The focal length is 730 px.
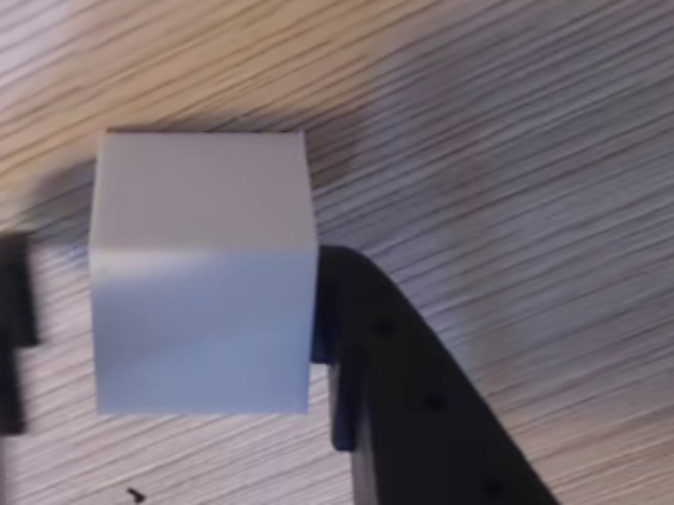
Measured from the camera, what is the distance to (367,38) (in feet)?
0.350

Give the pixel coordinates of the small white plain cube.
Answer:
(199, 299)

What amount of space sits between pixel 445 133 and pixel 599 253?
0.108 ft

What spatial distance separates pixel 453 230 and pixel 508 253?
1.0cm

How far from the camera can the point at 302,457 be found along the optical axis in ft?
0.435

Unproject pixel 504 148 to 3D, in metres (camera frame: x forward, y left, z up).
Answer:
(0.117, -0.025, 0.016)

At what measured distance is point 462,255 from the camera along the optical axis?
12.2cm

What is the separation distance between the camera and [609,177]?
0.122m

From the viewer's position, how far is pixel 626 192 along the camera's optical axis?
12.3cm

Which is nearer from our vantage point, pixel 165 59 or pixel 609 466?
pixel 165 59

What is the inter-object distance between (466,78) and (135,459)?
8.4 cm

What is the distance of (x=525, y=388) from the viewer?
0.438 ft

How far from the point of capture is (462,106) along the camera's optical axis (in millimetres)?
113

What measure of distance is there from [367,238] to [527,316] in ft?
0.099

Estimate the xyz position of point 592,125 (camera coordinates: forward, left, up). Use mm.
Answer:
(118, -38, 19)

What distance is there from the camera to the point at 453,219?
4.70 inches
